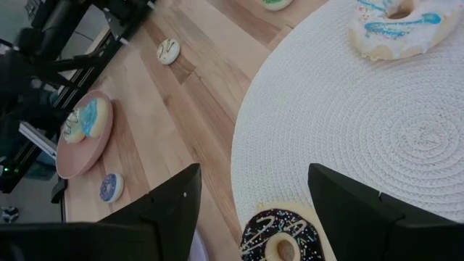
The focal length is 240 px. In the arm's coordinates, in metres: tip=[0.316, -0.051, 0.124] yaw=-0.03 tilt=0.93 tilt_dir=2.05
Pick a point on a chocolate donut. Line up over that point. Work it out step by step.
Chocolate donut: pixel (279, 239)
Where the gripper would land: (326, 206)
Offset right in the image ≈ -0.037 m
Offset up in the image ≈ -0.028 m
Image right, in the arm's axes = (cos(yaw), sin(yaw)) = (cos(-0.03), sin(-0.03)) = (1.000, -0.030)
Image up, in the arm's axes = (-sin(yaw), cos(yaw)) = (0.030, 1.000)
Move = offset right · image right + offset up · image up = -0.037 · (1.000, -0.030) + (-0.028) · (0.030, 1.000) = (-0.038, -0.027) m
Target = tip + move = (0.316, -0.051) + (-0.038, -0.027) = (0.278, -0.078) m
Length of the move = √((-0.038)² + (-0.027)²) = 0.047 m
Lined up before the move (within 0.02 m)? 0.047 ≥ 0.02, so no
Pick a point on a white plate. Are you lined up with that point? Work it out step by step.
White plate: pixel (377, 138)
Where the gripper would land: (326, 206)
Offset right in the image ≈ 0.051 m
Offset up in the image ≈ 0.054 m
Image right, in the arm's axes = (cos(yaw), sin(yaw)) = (cos(-0.03), sin(-0.03)) = (1.000, -0.030)
Image up, in the arm's axes = (-sin(yaw), cos(yaw)) = (0.030, 1.000)
Move = offset right · image right + offset up · image up = 0.051 · (1.000, -0.030) + 0.054 · (0.030, 1.000) = (0.053, 0.052) m
Target = tip + move = (0.316, -0.051) + (0.053, 0.052) = (0.369, 0.001) m
Length of the move = √(0.053² + 0.052²) = 0.074 m
Lined up (within 0.02 m)? 0.074 ≥ 0.02, so no
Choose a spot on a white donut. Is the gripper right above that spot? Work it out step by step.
White donut: pixel (395, 21)
Where the gripper would land: (326, 206)
Offset right in the image ≈ 0.086 m
Offset up in the image ≈ 0.141 m
Image right, in the arm's axes = (cos(yaw), sin(yaw)) = (cos(-0.03), sin(-0.03)) = (1.000, -0.030)
Image up, in the arm's axes = (-sin(yaw), cos(yaw)) = (0.030, 1.000)
Move = offset right · image right + offset up · image up = 0.086 · (1.000, -0.030) + 0.141 · (0.030, 1.000) = (0.090, 0.138) m
Target = tip + move = (0.316, -0.051) + (0.090, 0.138) = (0.406, 0.087) m
Length of the move = √(0.090² + 0.138²) = 0.165 m
Lined up (within 0.02 m)? 0.165 ≥ 0.02, so no
